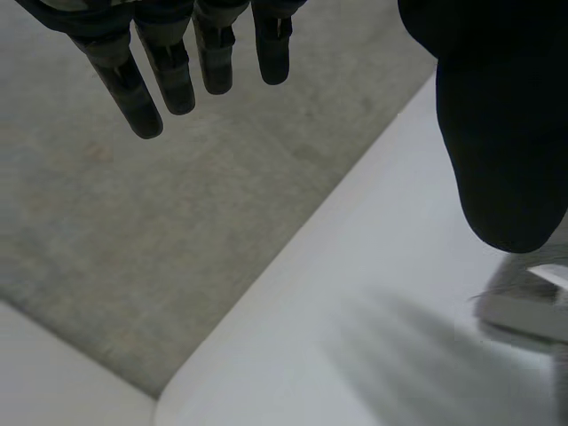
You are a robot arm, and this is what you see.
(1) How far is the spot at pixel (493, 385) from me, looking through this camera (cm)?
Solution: The depth is 22.2 centimeters.
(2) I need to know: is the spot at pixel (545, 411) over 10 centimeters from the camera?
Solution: yep
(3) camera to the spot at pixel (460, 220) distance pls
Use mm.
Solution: I'd estimate 358 millimeters.
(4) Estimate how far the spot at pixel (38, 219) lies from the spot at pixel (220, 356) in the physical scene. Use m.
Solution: roughly 0.420 meters
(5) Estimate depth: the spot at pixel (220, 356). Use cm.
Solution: I'd estimate 59.6 centimeters.
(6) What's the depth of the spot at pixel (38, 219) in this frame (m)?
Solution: Maybe 0.640 meters.
